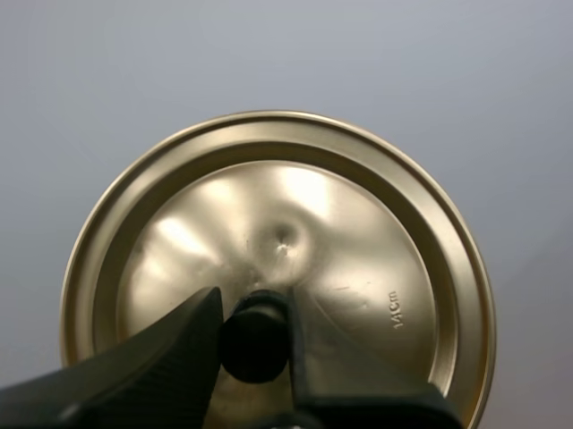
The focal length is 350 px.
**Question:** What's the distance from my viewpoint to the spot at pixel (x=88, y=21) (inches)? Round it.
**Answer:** 14 in

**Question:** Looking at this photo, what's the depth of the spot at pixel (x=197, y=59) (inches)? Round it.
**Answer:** 15 in

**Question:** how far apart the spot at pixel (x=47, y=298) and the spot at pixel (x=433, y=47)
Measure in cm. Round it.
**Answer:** 55 cm

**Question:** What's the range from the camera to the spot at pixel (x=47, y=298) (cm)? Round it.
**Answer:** 44 cm

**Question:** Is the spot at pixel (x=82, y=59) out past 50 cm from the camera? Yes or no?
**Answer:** no

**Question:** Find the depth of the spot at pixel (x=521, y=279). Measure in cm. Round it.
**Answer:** 44 cm

